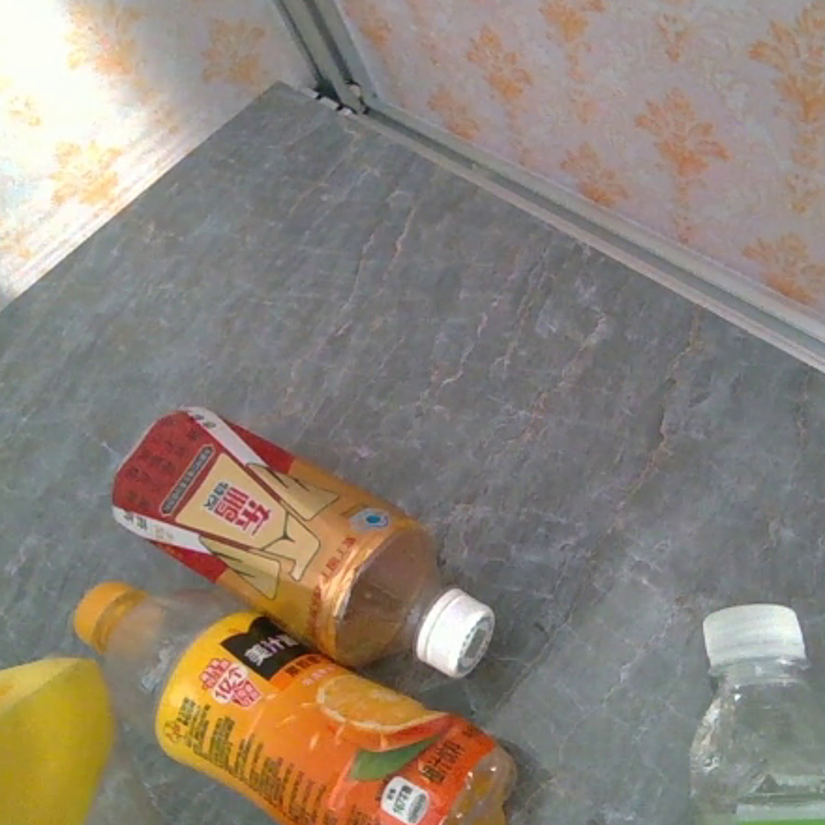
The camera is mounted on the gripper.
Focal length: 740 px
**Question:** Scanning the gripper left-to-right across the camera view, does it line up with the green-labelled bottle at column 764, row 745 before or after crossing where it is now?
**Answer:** After.

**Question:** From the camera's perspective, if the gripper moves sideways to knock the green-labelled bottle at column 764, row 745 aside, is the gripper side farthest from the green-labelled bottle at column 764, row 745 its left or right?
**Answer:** Left.

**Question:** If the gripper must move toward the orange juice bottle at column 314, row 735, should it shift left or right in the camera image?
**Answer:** Left.

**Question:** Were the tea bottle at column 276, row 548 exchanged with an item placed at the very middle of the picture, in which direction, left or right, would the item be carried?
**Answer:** Left.

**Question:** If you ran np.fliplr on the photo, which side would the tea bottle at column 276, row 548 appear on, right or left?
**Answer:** Right.

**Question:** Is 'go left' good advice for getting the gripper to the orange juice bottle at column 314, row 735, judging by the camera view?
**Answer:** Yes.

